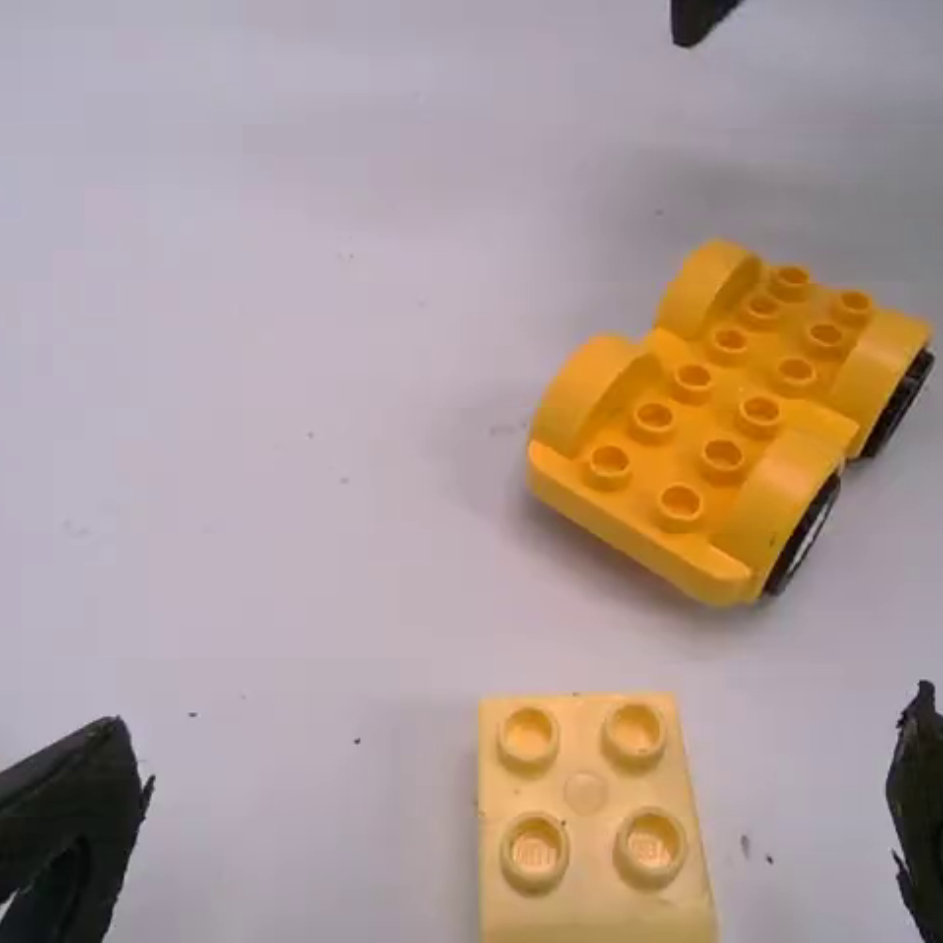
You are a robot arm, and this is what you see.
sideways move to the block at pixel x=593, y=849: Right: 11 millimetres
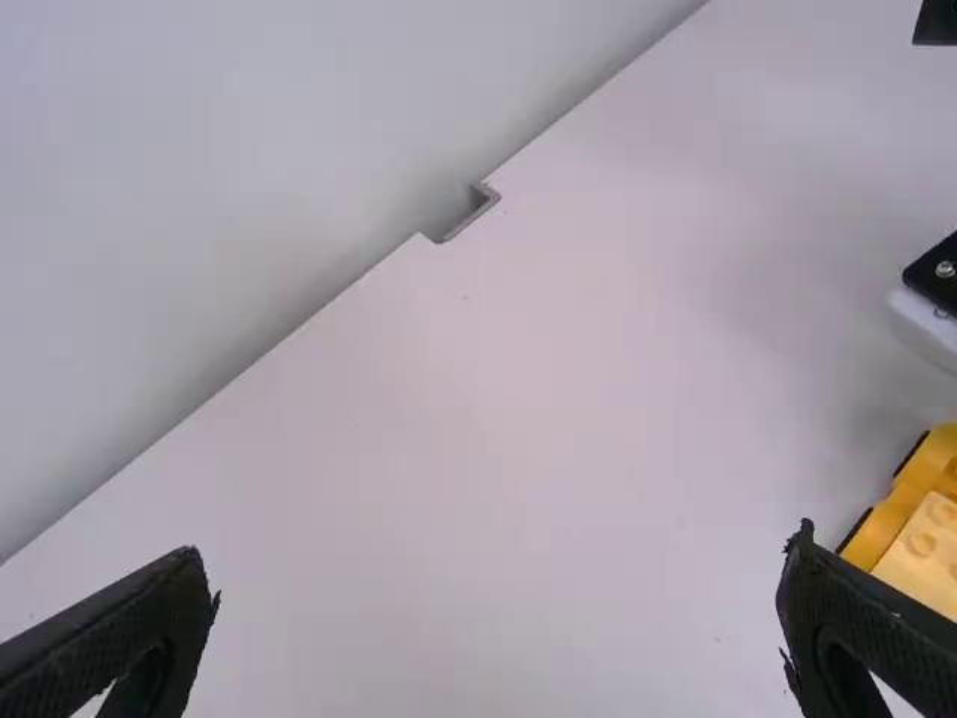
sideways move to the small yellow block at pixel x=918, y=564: Right: 165 millimetres
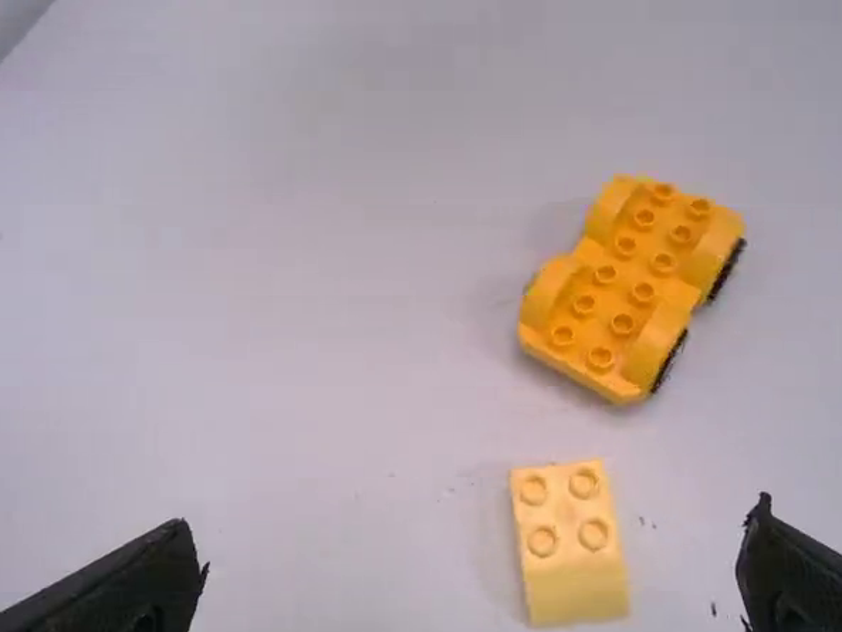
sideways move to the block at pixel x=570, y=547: Right: 32 millimetres
